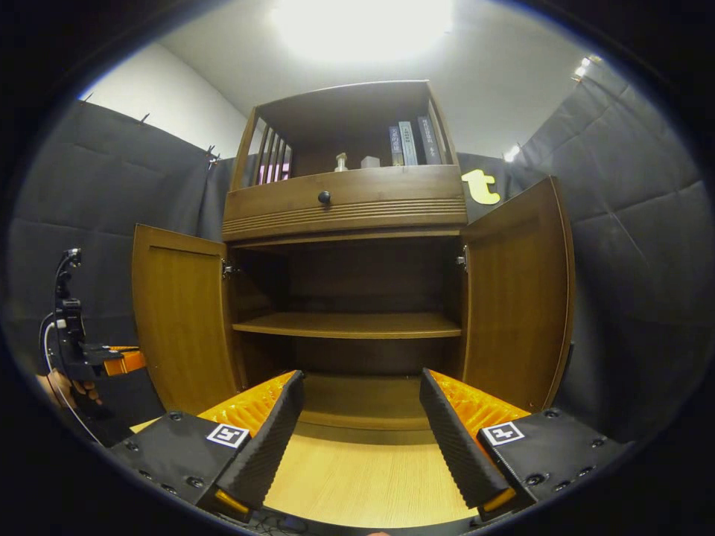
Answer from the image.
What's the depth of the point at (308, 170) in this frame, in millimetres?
887 mm

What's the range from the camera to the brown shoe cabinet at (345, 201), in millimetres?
469 mm

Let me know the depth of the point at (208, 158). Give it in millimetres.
1118 mm

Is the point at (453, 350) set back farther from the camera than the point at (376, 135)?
no

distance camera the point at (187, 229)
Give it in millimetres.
990 mm

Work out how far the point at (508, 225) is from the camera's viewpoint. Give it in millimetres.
251 mm

